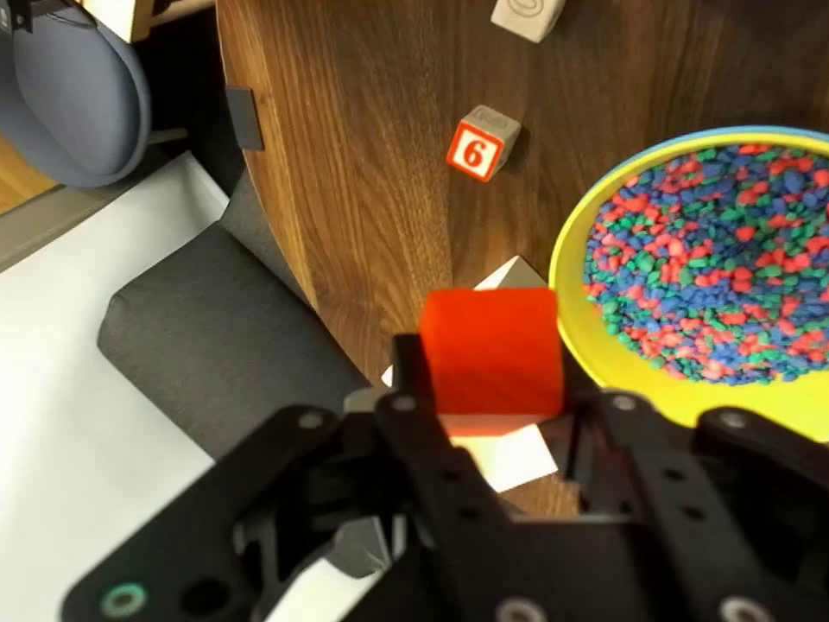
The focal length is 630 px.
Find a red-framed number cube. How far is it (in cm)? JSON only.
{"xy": [485, 135], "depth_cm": 37.3}
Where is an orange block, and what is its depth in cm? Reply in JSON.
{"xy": [490, 335], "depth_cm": 15.1}
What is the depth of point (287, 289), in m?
1.607
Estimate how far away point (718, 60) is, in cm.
31.9
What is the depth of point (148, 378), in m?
1.553
